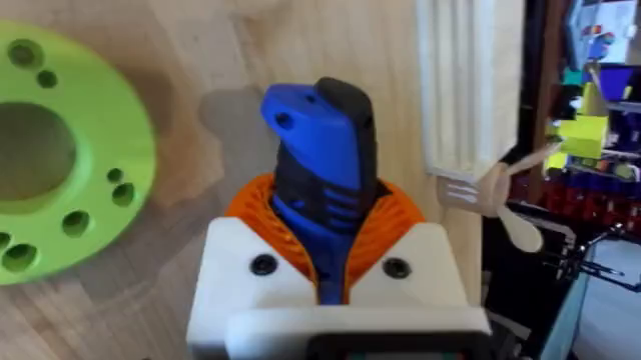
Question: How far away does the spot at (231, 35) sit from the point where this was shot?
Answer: roughly 190 millimetres

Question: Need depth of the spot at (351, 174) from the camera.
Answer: roughly 168 millimetres

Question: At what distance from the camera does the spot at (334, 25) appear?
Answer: roughly 244 millimetres

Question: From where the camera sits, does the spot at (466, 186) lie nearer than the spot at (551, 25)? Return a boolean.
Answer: true

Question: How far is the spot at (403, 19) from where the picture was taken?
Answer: roughly 303 millimetres

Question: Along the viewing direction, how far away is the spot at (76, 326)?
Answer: roughly 158 millimetres

